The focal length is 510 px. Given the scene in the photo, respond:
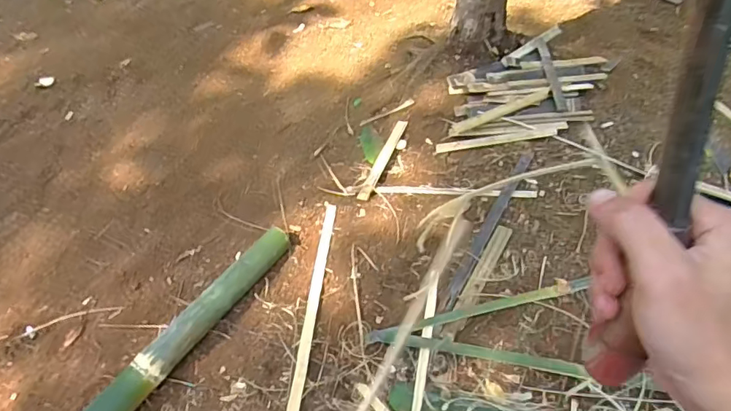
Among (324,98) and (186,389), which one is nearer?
(186,389)

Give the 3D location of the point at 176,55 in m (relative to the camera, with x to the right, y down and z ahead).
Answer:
(-0.630, -0.503, 1.698)

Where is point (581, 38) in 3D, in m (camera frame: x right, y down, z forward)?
(0.634, -0.491, 1.492)

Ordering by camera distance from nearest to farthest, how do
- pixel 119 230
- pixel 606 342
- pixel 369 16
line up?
1. pixel 606 342
2. pixel 119 230
3. pixel 369 16

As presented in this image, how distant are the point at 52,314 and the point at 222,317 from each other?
1.144ft

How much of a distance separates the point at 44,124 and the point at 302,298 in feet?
3.342

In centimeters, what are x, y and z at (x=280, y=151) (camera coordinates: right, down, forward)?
(-20.7, -13.2, 123.6)

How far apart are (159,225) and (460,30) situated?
2.728 feet

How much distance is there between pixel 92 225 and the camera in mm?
1131

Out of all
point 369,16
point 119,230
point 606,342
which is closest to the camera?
point 606,342

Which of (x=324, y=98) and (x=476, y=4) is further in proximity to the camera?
(x=324, y=98)

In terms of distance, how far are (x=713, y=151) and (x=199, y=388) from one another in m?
1.170

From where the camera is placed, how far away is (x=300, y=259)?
992mm

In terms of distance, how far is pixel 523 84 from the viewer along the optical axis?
116.2 centimetres

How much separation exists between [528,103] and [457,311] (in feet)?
1.702

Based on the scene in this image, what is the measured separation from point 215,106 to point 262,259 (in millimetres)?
643

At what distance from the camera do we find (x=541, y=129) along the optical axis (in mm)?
1102

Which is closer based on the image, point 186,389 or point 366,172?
point 186,389

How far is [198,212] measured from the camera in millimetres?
1128

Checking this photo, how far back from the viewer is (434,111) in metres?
1.190

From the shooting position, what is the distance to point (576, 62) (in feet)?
4.046

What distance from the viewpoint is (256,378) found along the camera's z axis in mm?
838

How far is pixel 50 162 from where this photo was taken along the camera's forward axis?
1.298 meters
